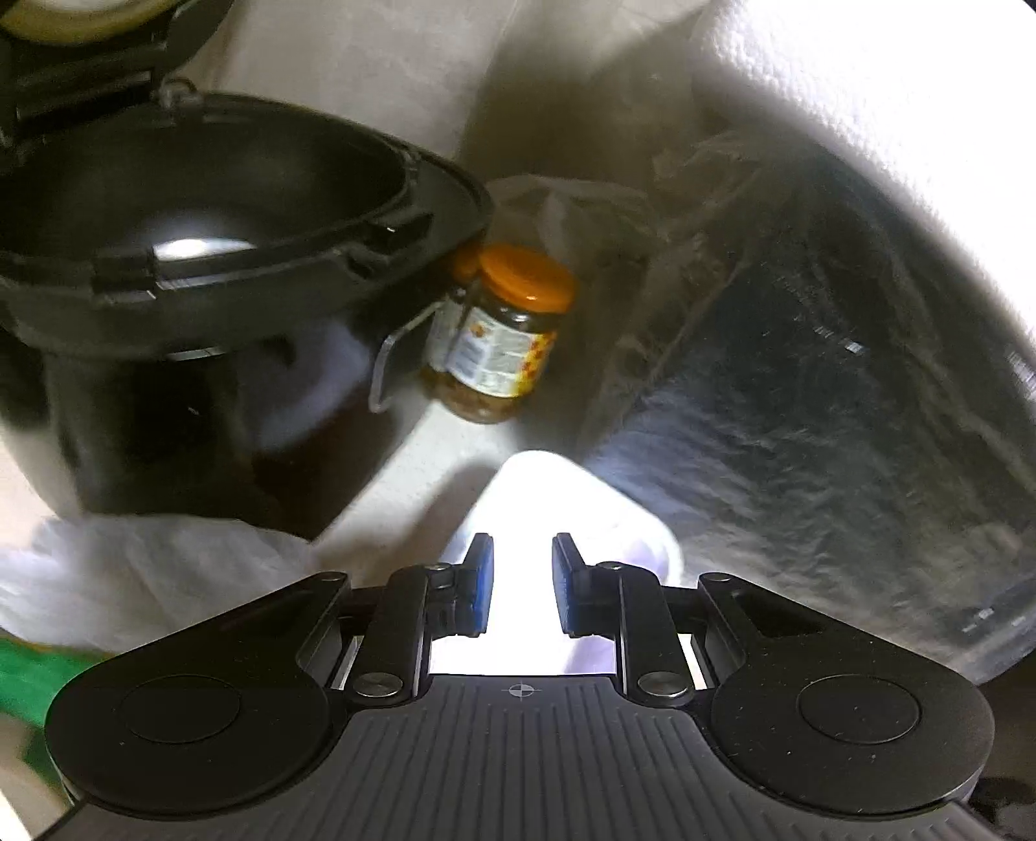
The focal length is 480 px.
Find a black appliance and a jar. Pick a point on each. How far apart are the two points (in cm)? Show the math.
Black appliance: pixel (221, 275), depth ~ 11.3 cm
Jar: pixel (509, 328), depth ~ 29.7 cm
Offset in the image plane ~ 8.0 cm
Depth offset = 29.7 - 11.3 = 18.4 cm
Total distance = sqrt(offset in the image plane**2 + depth offset**2) = sqrt(8.0**2 + 18.4**2) = 20.1 cm
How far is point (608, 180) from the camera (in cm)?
33.8
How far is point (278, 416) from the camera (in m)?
0.134
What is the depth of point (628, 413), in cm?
24.6
